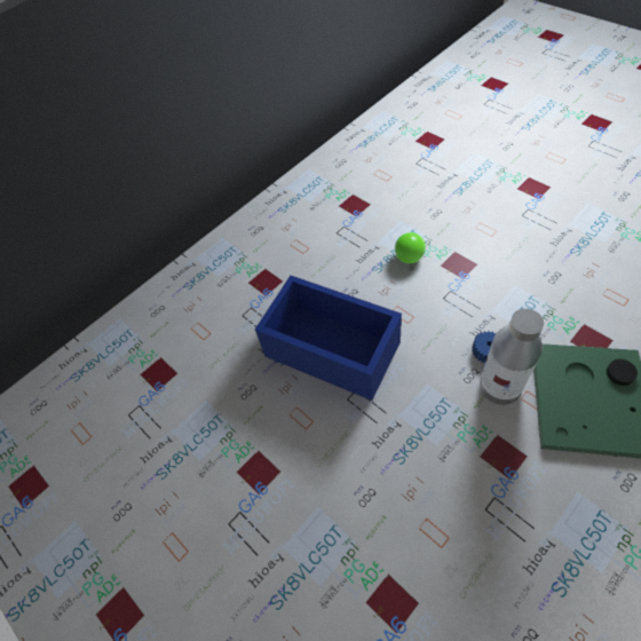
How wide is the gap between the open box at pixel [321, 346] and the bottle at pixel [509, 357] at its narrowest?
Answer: ~4.2 in.
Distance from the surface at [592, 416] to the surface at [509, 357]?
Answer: ~5.5 in.
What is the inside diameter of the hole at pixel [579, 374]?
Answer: ~1.2 in.
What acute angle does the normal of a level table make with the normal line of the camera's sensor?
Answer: ~34 deg.
